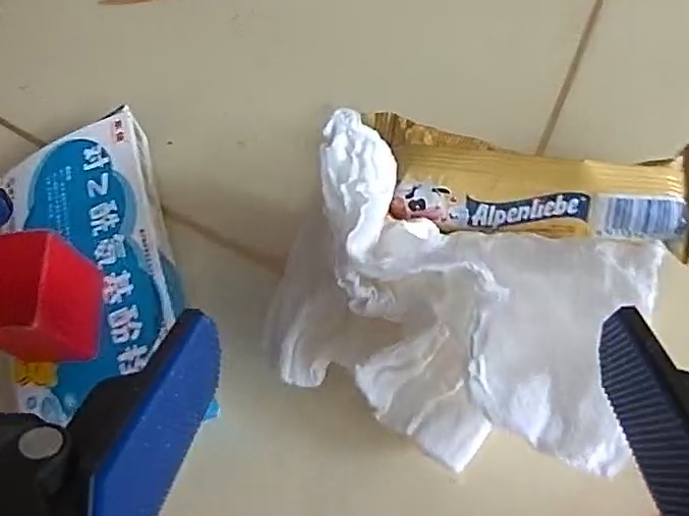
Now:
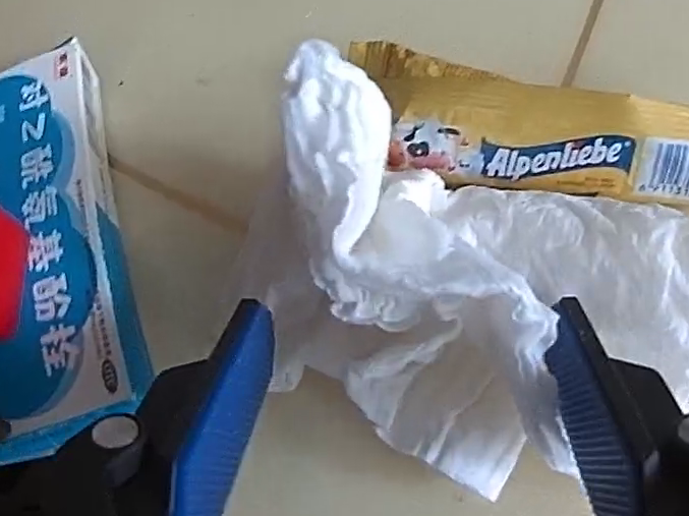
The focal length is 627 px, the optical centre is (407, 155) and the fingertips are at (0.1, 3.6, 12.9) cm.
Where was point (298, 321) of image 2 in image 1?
[326, 329]
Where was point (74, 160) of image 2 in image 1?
[136, 212]
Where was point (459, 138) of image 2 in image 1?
[449, 196]
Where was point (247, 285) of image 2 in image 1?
[285, 309]
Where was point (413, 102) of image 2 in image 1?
[412, 166]
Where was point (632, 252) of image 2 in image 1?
[587, 283]
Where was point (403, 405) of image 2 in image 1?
[398, 394]
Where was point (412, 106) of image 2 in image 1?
[412, 170]
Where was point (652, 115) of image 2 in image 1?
[605, 175]
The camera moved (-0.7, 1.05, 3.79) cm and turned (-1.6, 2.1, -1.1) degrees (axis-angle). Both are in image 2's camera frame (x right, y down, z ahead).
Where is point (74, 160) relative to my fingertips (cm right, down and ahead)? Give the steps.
Same point in image 1: (136, 212)
Lens distortion: too large to triangulate
Depth ~ 14.3 cm
Right of the camera ~ -8.4 cm
Down from the camera ~ 0.1 cm
Offset = (right, down, depth) - fingertips = (-8.4, 0.1, 14.3) - (0.1, 3.6, 12.9) = (-8.5, -3.5, 1.4) cm
If I closed now, would that point be between the fingertips? no
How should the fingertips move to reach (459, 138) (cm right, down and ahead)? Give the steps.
Same point in image 1: (449, 196)
Lens distortion: small
Without the rotation = (449, 196) rotated by (1.6, -2.1, 1.1) degrees = (425, 179)
Disparity in y = 179 - 138 = 41 px
Pixels from centre = 179 - 155 = 24 px
Depth = (focal length * move down - pixels from centre * move ahead) / disparity = (627 * 1.05 - 24 * 3.79) / 41 = (658.35 - 90.96) / 41 = 567.39 / 41 = 13.8 cm
Right of the camera = (x - centre x) * depth / focal length = (459 - 407) * 13.8 / 627 = 1.1 cm
Down from the camera = (y - centre y) * depth / focal length = (138 - 155) * 13.8 / 627 = -0.4 cm
Offset = (right, down, depth) - fingertips = (1.1, -0.4, 13.8) - (0.1, 3.6, 12.9) = (1.0, -4.0, 0.9) cm
If I closed now, would that point be between the fingertips? no
